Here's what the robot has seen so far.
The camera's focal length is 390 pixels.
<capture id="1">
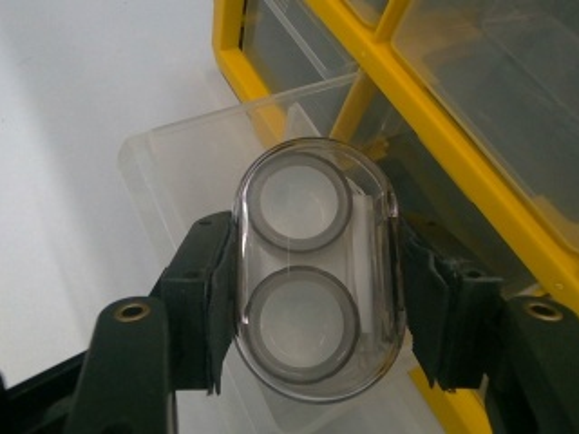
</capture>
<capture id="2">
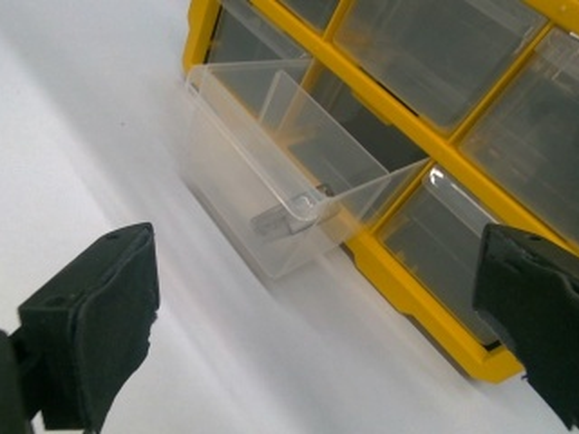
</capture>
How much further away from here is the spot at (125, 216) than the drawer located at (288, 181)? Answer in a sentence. Seen from the camera, the spot at (125, 216) lies further off than the drawer located at (288, 181) by about 0.057 metres.
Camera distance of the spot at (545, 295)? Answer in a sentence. The spot at (545, 295) appears at a camera distance of 0.076 metres.
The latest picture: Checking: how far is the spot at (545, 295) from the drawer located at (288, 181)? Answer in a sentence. The distance from the spot at (545, 295) to the drawer located at (288, 181) is 0.141 metres.
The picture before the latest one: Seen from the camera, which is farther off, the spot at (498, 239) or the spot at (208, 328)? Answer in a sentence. Between the spot at (208, 328) and the spot at (498, 239), the one that lies farther from the camera is the spot at (498, 239).
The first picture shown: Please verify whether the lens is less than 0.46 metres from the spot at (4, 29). Yes
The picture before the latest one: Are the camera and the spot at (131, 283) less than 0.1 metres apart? No
